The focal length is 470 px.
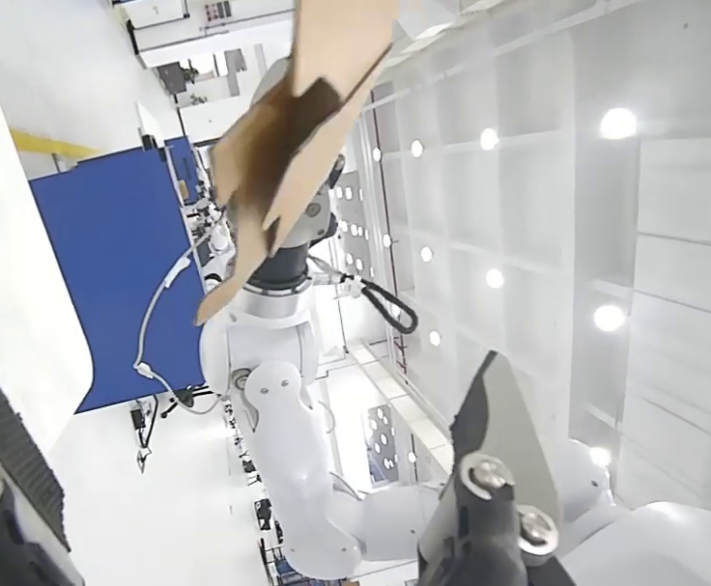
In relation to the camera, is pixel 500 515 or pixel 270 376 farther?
pixel 270 376

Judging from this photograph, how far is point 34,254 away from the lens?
476 millimetres

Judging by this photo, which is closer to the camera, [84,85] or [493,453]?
[493,453]

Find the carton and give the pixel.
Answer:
(322,68)

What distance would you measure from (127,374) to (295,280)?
37.82 inches

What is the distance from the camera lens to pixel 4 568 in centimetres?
5.4

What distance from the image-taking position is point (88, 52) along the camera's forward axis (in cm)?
382.0

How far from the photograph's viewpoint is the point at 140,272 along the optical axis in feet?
3.521

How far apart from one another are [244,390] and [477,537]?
0.334m

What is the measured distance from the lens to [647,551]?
0.349 metres

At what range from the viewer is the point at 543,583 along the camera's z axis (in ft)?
0.259

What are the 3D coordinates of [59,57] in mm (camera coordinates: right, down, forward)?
(-2013, -1649, 2994)

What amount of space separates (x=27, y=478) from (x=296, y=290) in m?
0.308

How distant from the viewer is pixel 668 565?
1.086 ft

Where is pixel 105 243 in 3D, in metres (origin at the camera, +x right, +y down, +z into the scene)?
(-0.590, -0.124, 1.035)

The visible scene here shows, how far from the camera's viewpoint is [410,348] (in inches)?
285.81

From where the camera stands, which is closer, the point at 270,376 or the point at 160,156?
the point at 270,376

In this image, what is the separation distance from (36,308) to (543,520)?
52.3 centimetres
